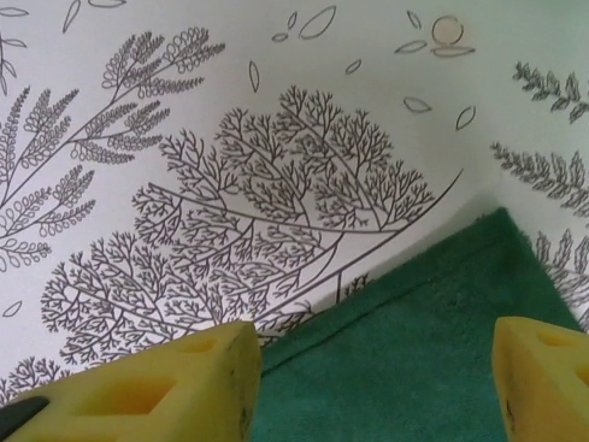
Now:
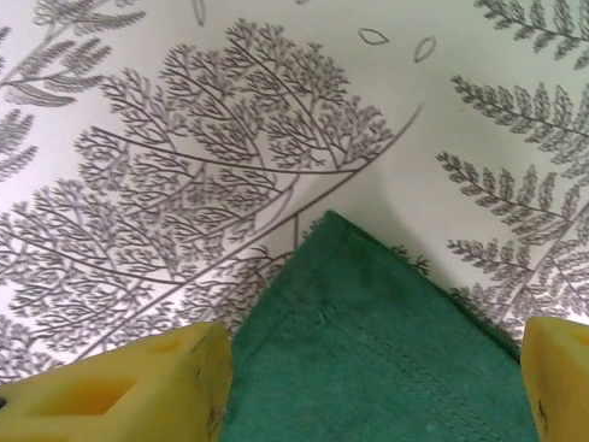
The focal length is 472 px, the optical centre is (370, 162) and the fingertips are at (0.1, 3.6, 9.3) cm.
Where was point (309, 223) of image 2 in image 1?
[352, 280]
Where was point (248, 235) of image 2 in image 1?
[292, 290]
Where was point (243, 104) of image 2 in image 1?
[292, 165]
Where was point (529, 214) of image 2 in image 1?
[565, 277]
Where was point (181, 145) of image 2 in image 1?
[231, 202]
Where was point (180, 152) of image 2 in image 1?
[230, 209]
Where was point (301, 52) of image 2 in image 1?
[349, 118]
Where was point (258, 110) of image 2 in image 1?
[306, 171]
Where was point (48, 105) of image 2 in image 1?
[109, 162]
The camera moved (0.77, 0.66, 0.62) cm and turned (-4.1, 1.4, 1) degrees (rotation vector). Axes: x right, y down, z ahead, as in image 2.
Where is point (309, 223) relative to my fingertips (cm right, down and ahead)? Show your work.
Same point in image 1: (352, 280)
Lens distortion: small
Corrected for the turn = (352, 280) rotated by (4.1, -1.4, -1) degrees = (343, 245)
Disparity in x = 343 − 309 = 34 px
Pixels from centre = 343 − 370 = -27 px
Depth = (focal length × move right − pixels from centre × move ahead) ÷ disparity = (472 × 0.77 − (-27) × 0.62) ÷ 34 = (363.44 − (-16.74)) ÷ 34 = 380.18 ÷ 34 = 11.2 cm
Right of the camera = (x − centre x) × depth ÷ focal length = (309 − 370) × 11.2 ÷ 472 = -1.4 cm
Down from the camera = (y − centre y) × depth ÷ focal length = (223 − 162) × 11.2 ÷ 472 = 1.4 cm
From the fingertips = (right, down, depth) − fingertips = (-1.4, 1.4, 11.2) − (0.1, 3.6, 9.3) = (-1.5, -2.2, 1.9) cm
Is that point where the fingertips would close? no
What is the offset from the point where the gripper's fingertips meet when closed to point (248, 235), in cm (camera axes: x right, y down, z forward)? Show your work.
Same point in image 1: (292, 290)
Lens distortion: small
Corrected for the turn = (292, 290) rotated by (4.1, -1.4, -1) degrees = (283, 256)
Disparity in x = 283 − 248 = 35 px
Pixels from centre = 283 − 370 = -87 px
Depth = (focal length × move right − pixels from centre × move ahead) ÷ disparity = (472 × 0.77 − (-87) × 0.62) ÷ 35 = (363.44 − (-53.94)) ÷ 35 = 417.38 ÷ 35 = 11.9 cm
Right of the camera = (x − centre x) × depth ÷ focal length = (248 − 370) × 11.9 ÷ 472 = -3.1 cm
Down from the camera = (y − centre y) × depth ÷ focal length = (235 − 162) × 11.9 ÷ 472 = 1.8 cm
From the fingertips = (right, down, depth) − fingertips = (-3.1, 1.8, 11.9) − (0.1, 3.6, 9.3) = (-3.2, -1.8, 2.6) cm
Is that point where the fingertips would close? no
